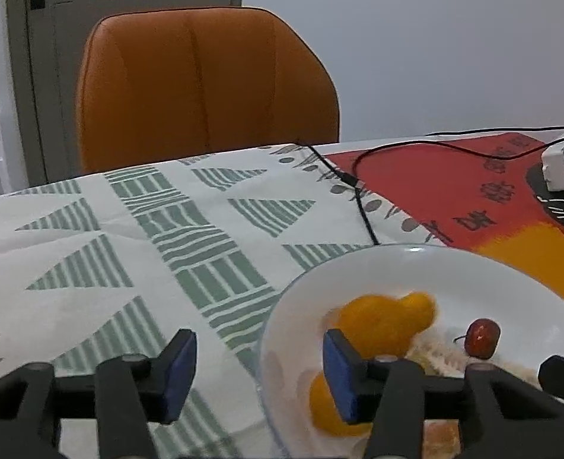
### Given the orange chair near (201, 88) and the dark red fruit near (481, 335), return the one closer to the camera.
The dark red fruit is closest.

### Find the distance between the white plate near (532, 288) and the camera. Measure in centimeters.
It's about 26 cm away.

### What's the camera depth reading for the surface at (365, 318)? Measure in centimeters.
It's roughly 22 cm from the lens.

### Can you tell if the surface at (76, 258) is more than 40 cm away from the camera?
no

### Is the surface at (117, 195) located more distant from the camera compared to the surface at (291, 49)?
no

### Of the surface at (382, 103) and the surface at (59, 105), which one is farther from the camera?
The surface at (59, 105) is further away.

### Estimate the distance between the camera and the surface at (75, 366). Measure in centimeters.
The camera is 22 cm from the surface at (75, 366).

